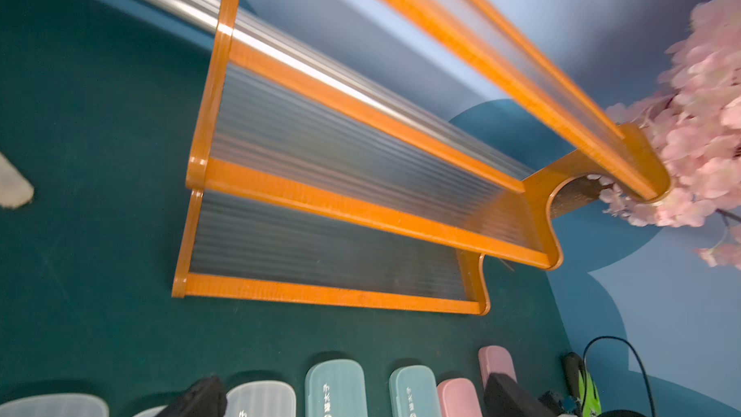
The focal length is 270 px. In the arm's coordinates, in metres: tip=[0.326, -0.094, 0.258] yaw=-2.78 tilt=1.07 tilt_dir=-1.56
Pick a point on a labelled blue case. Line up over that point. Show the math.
Labelled blue case: pixel (336, 405)
Going straight down, the gripper lands at: (229, 383)
Offset right in the image ≈ 0.116 m
Offset up in the image ≈ -0.021 m
Image right, in the arm's axes = (cos(yaw), sin(yaw)) = (cos(-2.78), sin(-2.78)) = (-0.935, -0.354)
Image up, in the arm's axes = (-sin(yaw), cos(yaw)) = (0.354, -0.935)
Move = offset right × image right + offset up × image up = 0.116 × (-0.935, -0.354) + (-0.021) × (0.354, -0.935) = (-0.116, -0.021) m
New position = tip + move = (0.326, -0.094) + (-0.116, -0.021) = (0.210, -0.115) m
Length of the move = √((-0.116)² + (-0.021)²) = 0.118 m
Lined up before moving (within 0.02 m)? 0.118 ≥ 0.02, so no
